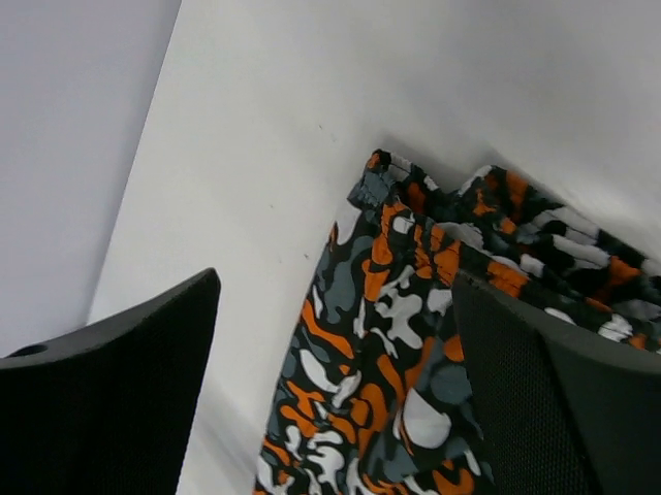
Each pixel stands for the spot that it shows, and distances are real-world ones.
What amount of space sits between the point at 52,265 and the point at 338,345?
0.38 m

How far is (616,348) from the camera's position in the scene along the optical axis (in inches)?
3.06

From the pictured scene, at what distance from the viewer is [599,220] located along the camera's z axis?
0.23m

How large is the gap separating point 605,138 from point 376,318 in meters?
0.18

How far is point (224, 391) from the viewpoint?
499 mm

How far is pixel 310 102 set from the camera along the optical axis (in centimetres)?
32.2

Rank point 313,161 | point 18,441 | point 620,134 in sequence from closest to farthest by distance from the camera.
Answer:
1. point 18,441
2. point 620,134
3. point 313,161

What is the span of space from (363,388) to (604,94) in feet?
0.86

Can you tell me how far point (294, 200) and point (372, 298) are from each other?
0.11 metres

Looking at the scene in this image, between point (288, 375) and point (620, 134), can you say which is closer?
point (620, 134)

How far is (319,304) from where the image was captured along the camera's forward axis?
1.118 ft

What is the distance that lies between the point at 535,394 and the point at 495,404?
0.02 metres

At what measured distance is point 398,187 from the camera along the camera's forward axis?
0.28m

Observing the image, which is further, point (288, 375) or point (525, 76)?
point (288, 375)

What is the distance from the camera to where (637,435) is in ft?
0.20

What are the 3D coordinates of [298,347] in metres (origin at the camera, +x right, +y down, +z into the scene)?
(-0.026, 0.080, 0.371)

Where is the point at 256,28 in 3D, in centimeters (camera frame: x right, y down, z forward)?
(-5.8, -18.9, 33.1)

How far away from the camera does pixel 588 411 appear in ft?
0.23

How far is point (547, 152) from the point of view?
239 mm

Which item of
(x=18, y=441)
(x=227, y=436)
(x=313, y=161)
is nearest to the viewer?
(x=18, y=441)

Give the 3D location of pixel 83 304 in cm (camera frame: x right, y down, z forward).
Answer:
(-36.6, 6.8, 61.4)

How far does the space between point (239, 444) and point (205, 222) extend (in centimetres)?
28.5

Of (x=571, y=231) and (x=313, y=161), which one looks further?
(x=313, y=161)
